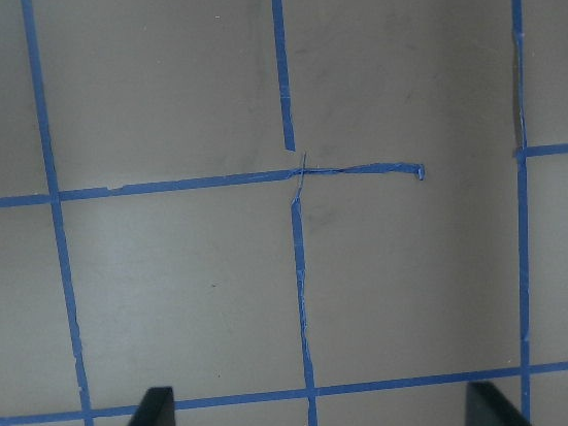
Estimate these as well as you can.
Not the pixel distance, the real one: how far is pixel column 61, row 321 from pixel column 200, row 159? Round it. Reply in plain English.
They're about 23 cm apart.

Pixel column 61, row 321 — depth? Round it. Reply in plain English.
Around 51 cm.

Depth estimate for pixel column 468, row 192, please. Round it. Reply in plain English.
The camera is 50 cm from pixel column 468, row 192.

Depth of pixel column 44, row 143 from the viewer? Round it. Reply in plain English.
Its depth is about 48 cm.

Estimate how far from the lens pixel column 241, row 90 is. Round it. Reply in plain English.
Looks like 48 cm.

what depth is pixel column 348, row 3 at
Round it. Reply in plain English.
Estimated at 47 cm.

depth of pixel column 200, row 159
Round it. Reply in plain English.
I'd say 49 cm.

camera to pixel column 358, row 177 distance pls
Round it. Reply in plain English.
50 cm or so.

